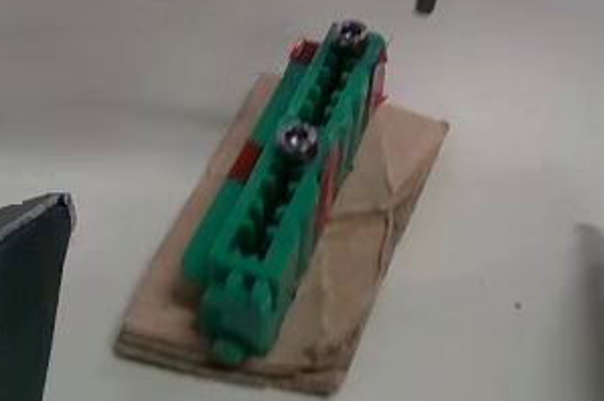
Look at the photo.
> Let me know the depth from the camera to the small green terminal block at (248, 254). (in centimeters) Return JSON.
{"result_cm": 9.2}
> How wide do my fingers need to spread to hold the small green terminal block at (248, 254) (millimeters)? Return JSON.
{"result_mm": 13}
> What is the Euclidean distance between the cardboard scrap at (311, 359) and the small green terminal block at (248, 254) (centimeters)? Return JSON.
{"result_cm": 1.4}
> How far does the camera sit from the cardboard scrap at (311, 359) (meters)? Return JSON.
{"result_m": 0.093}
